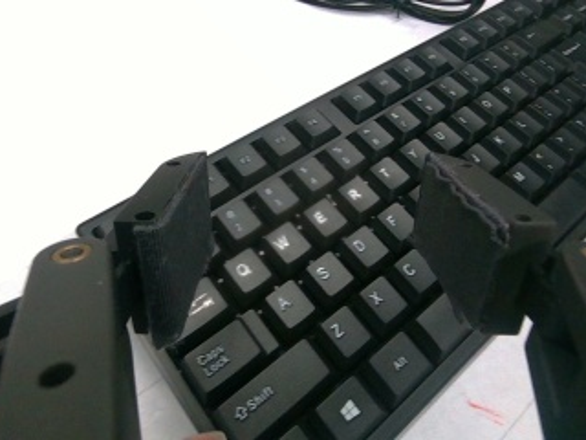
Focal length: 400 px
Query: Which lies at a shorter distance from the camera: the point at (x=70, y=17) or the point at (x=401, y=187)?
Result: point at (x=401, y=187)
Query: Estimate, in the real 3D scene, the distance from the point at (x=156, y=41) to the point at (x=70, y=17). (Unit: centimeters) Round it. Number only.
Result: 6
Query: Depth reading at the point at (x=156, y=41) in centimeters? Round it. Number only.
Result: 23
